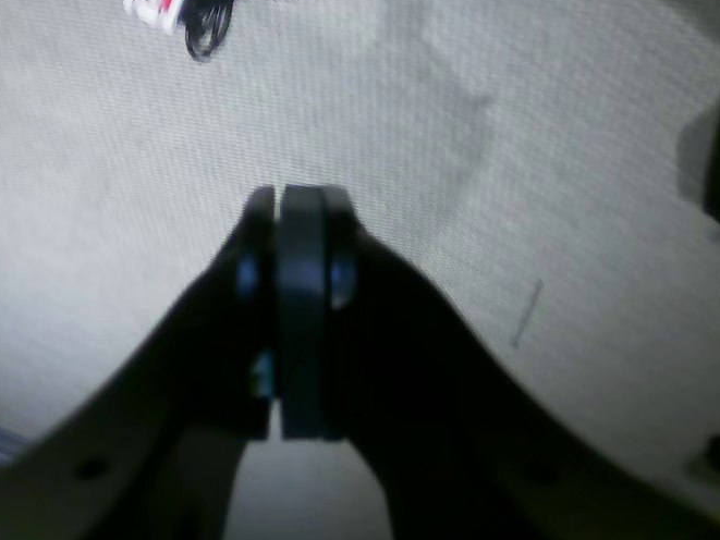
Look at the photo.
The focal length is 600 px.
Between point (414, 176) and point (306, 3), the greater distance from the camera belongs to point (414, 176).
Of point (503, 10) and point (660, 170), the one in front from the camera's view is point (503, 10).
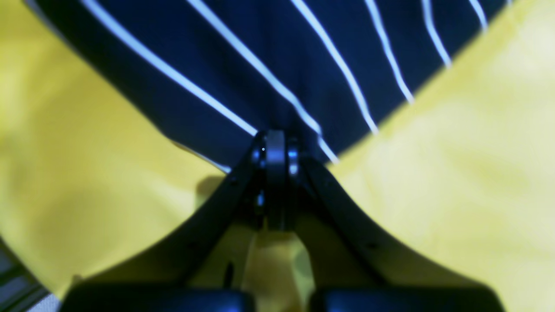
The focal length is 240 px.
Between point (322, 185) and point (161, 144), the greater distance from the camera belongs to point (161, 144).
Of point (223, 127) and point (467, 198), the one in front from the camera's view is point (223, 127).
